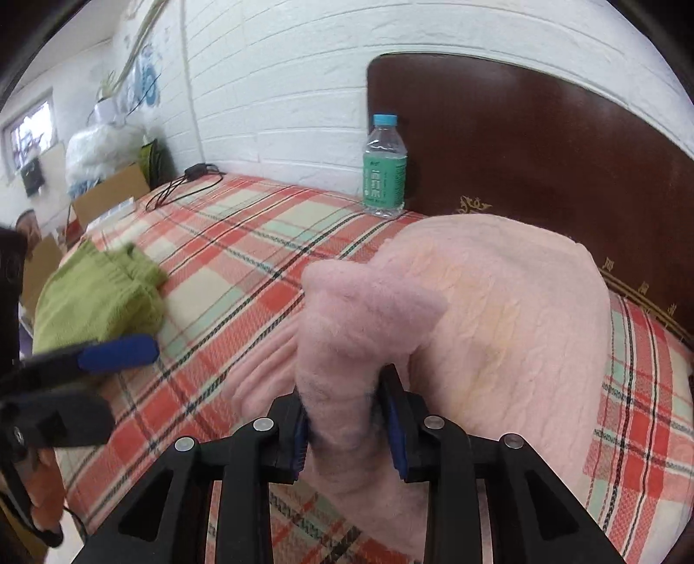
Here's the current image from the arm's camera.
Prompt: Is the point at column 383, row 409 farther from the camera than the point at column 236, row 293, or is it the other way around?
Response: point at column 236, row 293

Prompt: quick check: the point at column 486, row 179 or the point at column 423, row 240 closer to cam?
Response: point at column 423, row 240

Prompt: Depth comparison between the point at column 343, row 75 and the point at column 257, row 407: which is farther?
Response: point at column 343, row 75

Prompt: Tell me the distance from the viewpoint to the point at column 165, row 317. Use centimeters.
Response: 24.5

